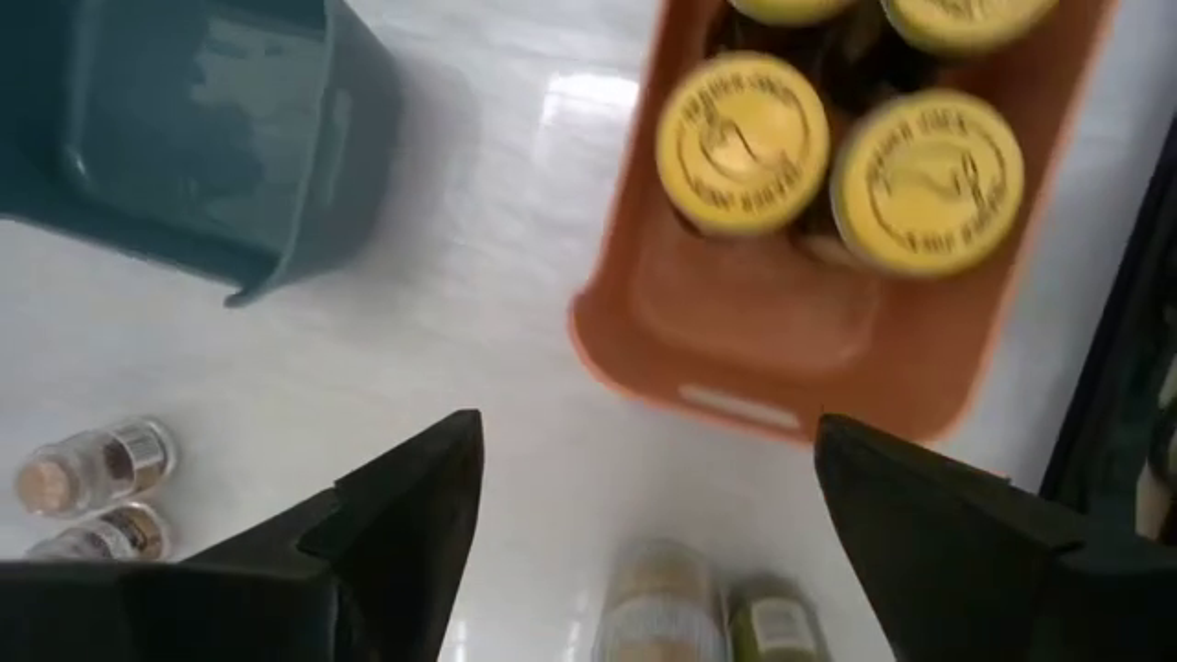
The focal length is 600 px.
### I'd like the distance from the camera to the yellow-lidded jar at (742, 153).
The distance between the lens and the yellow-lidded jar at (742, 153) is 6.7 in.

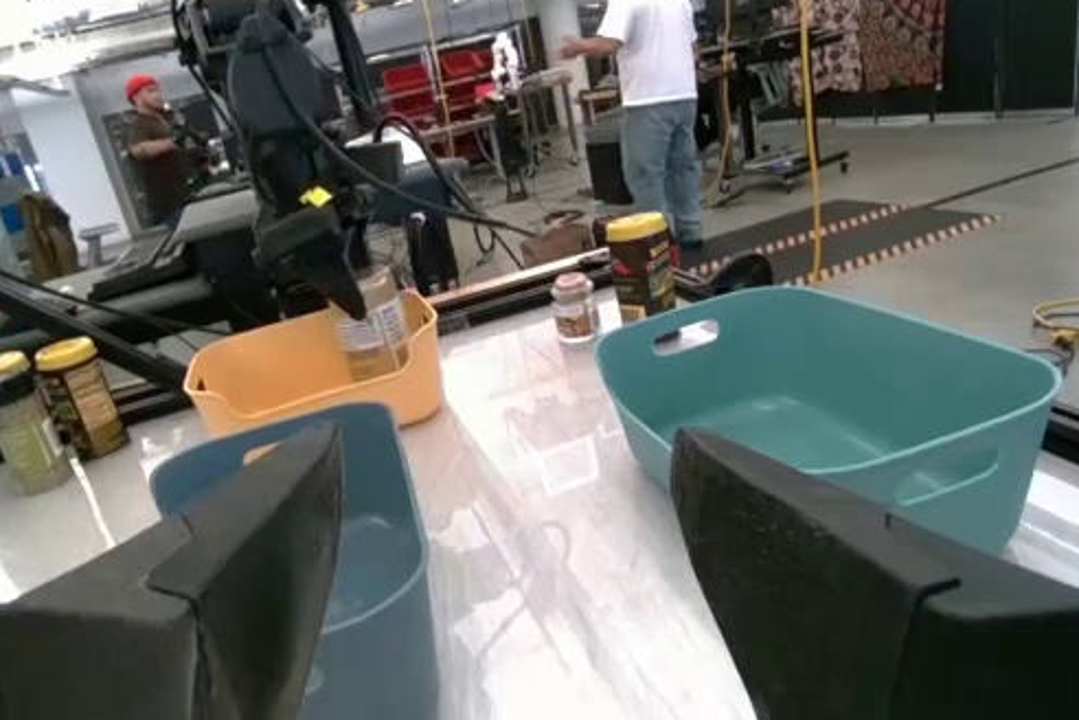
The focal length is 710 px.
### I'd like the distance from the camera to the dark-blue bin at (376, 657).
The distance between the lens and the dark-blue bin at (376, 657) is 10.8 in.

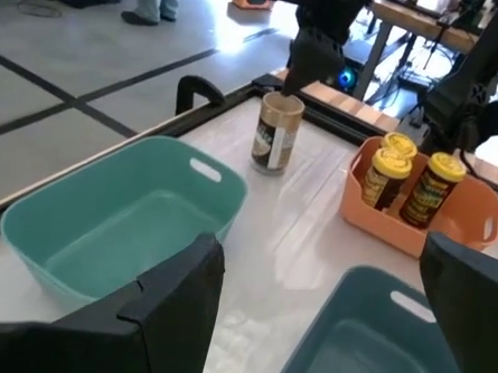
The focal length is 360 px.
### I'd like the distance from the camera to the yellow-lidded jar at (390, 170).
The distance between the lens and the yellow-lidded jar at (390, 170) is 17.7 in.

